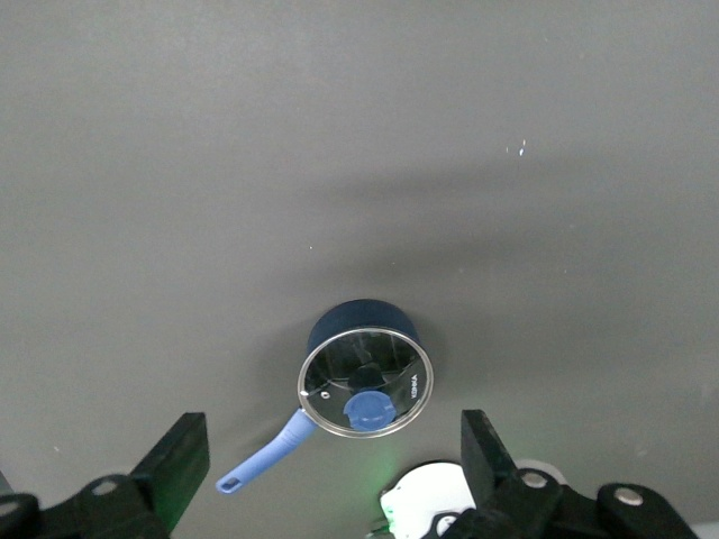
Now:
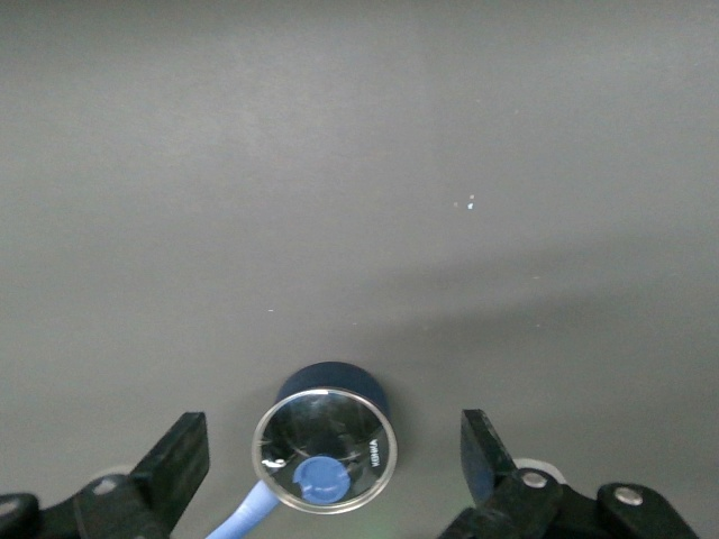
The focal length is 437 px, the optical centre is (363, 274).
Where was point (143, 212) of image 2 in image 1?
[178, 139]
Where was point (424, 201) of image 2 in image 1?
[477, 142]
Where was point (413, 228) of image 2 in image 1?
[463, 169]
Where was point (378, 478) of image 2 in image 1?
[415, 403]
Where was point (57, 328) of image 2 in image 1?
[84, 259]
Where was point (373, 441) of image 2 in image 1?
[414, 376]
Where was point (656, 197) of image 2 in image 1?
[700, 149]
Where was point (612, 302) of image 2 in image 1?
[638, 250]
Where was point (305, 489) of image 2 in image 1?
[352, 419]
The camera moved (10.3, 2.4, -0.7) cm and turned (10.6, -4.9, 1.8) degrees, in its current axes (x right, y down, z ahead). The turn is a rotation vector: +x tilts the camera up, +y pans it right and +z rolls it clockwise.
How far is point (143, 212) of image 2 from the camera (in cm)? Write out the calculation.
Match in image 1: (178, 139)
Lens distortion: small
With the camera's turn undone = (178, 139) rotated by (-10.6, 4.9, -1.8) degrees = (224, 231)
Parallax in x = 224 − 143 = 81 px
Pixels from centre = 224 − 363 = -139 px
Depth = (focal length × move right − pixels from centre × move ahead) / parallax = (437 × 10.3 − (-139) × (-0.7)) / 81 = (4501.1 − 97.3) / 81 = 4403.8 / 81 = 54.4 cm
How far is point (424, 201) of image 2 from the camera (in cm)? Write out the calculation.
Match in image 1: (477, 142)
Lens distortion: small
With the camera's turn undone = (477, 142) rotated by (-10.6, 4.9, -1.8) degrees = (510, 220)
Parallax in x = 510 − 424 = 86 px
Pixels from centre = 510 − 363 = 147 px
Depth = (focal length × move right − pixels from centre × move ahead) / parallax = (437 × 10.3 − 147 × (-0.7)) / 86 = (4501.1 − (-102.9)) / 86 = 4604 / 86 = 53.5 cm
